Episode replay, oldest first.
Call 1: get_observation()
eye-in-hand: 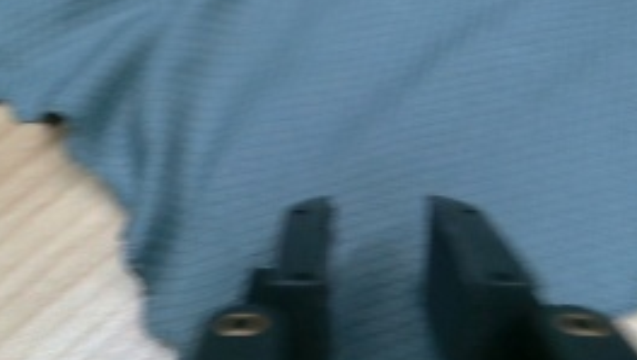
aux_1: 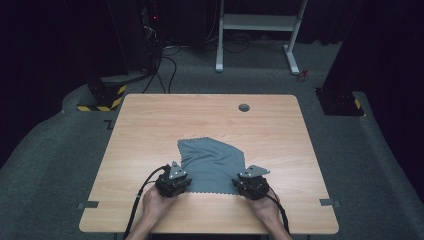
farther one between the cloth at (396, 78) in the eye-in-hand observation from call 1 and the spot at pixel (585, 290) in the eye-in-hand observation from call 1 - the cloth at (396, 78) in the eye-in-hand observation from call 1
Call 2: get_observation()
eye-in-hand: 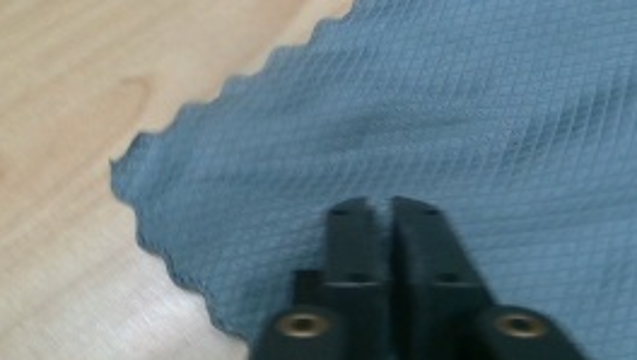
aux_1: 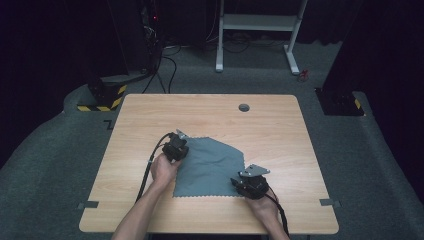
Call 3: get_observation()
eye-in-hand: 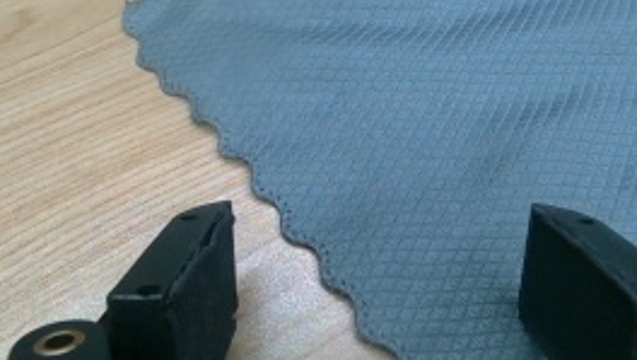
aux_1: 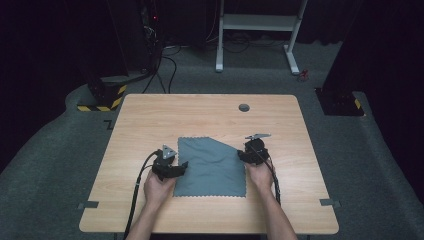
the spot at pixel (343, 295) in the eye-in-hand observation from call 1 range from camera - 0.111 meters
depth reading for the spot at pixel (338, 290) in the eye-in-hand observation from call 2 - 0.073 meters
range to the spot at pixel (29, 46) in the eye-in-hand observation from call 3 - 0.149 meters
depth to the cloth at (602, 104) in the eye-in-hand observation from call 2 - 0.105 meters
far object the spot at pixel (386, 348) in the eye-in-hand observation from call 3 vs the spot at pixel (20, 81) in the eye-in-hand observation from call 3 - the spot at pixel (20, 81) in the eye-in-hand observation from call 3
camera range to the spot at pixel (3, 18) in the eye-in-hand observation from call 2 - 0.153 meters
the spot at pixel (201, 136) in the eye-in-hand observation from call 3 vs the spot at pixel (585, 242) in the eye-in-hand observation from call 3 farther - the spot at pixel (201, 136) in the eye-in-hand observation from call 3
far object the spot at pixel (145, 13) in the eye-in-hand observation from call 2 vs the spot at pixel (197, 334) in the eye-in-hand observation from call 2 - the spot at pixel (145, 13) in the eye-in-hand observation from call 2
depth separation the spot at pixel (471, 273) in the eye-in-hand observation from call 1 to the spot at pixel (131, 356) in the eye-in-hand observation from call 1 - 0.035 meters
